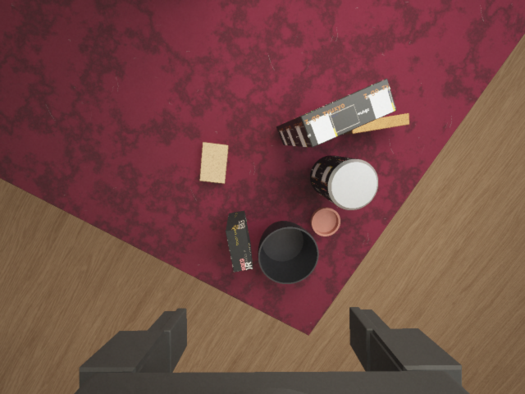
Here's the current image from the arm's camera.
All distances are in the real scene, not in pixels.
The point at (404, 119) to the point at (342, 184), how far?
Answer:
15.2 cm
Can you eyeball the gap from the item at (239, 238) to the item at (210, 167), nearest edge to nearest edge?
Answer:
5.7 cm
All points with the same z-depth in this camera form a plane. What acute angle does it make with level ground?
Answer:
13°
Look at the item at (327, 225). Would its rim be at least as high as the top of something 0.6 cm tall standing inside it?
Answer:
Yep
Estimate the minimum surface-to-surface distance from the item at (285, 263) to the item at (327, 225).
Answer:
1.6 cm
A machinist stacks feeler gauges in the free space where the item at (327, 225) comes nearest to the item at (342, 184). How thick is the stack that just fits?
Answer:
2.0 cm
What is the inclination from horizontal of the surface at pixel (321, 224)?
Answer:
0°
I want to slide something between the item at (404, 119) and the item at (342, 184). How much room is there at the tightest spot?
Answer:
3.7 cm
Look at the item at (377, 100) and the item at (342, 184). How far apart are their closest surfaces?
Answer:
4.7 cm
